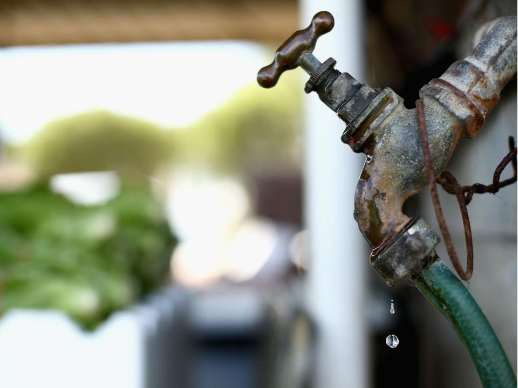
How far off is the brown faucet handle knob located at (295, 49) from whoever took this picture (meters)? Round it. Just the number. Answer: 0.44
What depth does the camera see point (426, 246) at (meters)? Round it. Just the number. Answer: 0.44
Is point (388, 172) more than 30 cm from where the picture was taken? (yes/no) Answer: yes
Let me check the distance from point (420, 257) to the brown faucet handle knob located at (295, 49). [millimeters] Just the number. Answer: 126
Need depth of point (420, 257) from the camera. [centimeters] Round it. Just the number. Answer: 44
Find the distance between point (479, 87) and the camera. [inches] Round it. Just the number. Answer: 18
